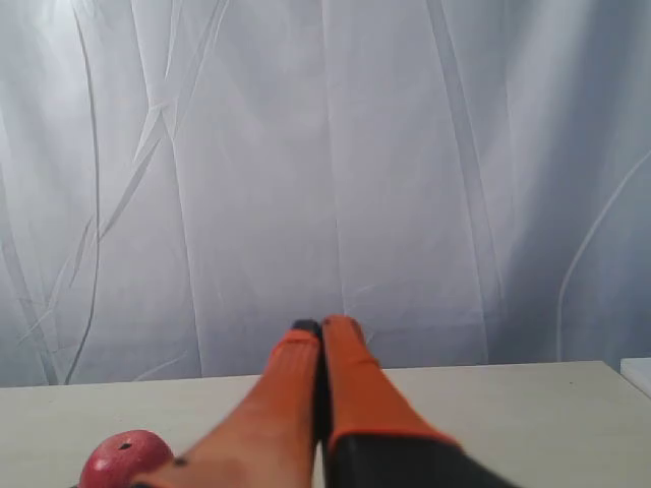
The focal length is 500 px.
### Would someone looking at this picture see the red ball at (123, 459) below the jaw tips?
Yes.

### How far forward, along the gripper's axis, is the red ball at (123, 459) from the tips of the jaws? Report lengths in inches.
Approx. 9.0in.

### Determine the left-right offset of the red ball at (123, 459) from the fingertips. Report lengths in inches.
It comes to 6.5in to the left.

